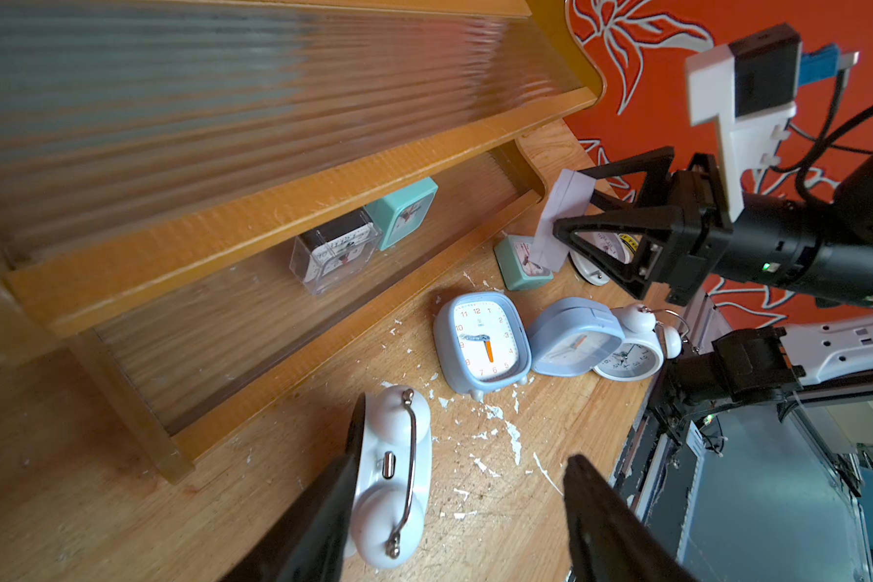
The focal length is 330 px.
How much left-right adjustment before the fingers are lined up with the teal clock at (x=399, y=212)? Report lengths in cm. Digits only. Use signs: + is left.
4.7
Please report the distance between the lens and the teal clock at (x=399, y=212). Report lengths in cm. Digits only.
28.0
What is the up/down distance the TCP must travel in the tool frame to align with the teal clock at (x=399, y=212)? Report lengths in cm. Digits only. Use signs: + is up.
1.2
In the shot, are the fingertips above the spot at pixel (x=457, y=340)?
no
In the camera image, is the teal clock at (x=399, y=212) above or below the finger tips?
above
